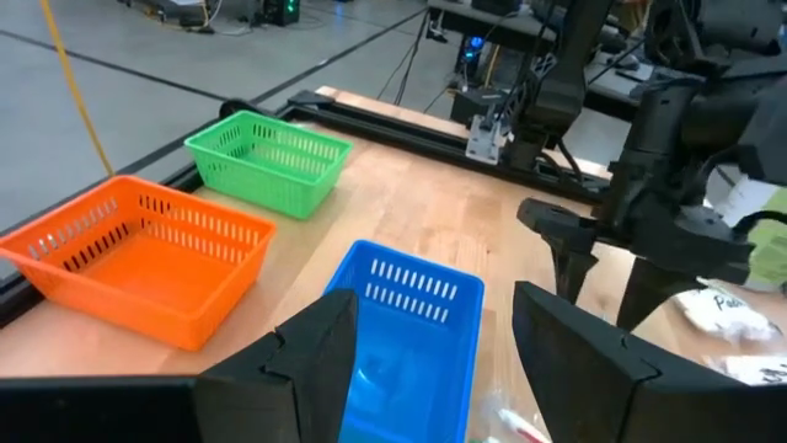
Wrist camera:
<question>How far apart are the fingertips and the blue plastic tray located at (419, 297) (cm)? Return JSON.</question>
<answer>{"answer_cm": 23.7}</answer>
